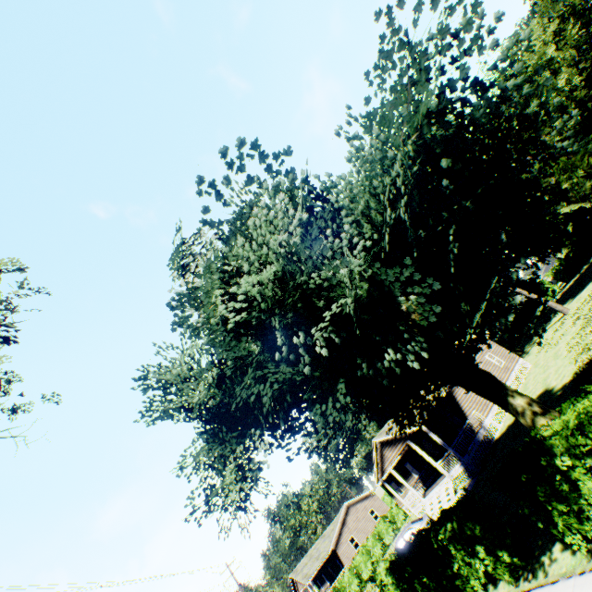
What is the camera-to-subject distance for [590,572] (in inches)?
247

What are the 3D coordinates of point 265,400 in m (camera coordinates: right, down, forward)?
(-0.69, 2.30, 6.55)

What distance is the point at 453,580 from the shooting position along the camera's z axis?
10.2 m

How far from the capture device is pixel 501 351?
99.2ft

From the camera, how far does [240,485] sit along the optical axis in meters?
7.45

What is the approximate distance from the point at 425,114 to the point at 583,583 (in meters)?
10.0

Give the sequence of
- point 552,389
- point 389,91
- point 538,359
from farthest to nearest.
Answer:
point 538,359, point 552,389, point 389,91

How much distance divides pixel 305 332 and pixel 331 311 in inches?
37.8

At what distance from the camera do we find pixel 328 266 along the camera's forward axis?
5.26 metres

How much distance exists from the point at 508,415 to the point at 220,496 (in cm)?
2499

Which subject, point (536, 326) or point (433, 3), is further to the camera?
point (536, 326)

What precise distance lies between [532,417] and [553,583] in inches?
144

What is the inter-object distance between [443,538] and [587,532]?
16.5 feet

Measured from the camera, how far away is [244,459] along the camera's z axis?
8.13 meters

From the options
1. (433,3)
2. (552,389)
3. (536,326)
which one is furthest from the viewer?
(536,326)

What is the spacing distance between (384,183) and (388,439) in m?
25.2

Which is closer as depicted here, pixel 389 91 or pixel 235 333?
pixel 389 91

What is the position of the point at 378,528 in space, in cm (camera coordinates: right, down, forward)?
(969, 2724, 3466)

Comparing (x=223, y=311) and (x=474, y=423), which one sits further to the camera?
(x=474, y=423)

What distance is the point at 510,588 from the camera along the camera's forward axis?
8.59m

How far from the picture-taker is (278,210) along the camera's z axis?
7059 millimetres

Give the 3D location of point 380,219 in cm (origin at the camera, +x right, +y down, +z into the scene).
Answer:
(223, -201, 781)

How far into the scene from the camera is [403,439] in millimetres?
24328
